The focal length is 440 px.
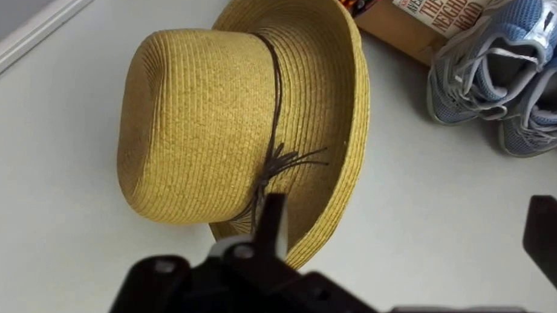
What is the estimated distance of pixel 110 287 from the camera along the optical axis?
57.9 cm

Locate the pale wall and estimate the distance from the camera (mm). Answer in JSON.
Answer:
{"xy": [437, 209], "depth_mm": 629}

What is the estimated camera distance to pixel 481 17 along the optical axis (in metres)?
0.520

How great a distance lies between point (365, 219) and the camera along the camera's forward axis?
2.032 ft

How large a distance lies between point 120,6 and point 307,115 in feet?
1.774

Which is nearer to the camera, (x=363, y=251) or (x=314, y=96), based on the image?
(x=314, y=96)

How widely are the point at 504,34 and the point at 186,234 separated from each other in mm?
459

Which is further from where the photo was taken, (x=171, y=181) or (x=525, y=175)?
(x=525, y=175)

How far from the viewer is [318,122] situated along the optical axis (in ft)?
1.093

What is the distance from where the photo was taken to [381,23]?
674 mm

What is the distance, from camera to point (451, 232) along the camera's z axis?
0.617 metres

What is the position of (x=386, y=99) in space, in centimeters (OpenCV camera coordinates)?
(17.1, -9.0, 68.9)

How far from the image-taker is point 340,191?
1.011ft

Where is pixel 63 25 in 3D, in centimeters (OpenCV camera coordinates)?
(-33.5, -20.6, 73.5)

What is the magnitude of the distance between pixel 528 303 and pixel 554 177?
0.203 meters

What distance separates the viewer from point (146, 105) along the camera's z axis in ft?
1.088

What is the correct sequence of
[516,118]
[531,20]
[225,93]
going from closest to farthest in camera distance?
[225,93], [531,20], [516,118]

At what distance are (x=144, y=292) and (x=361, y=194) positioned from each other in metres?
0.554
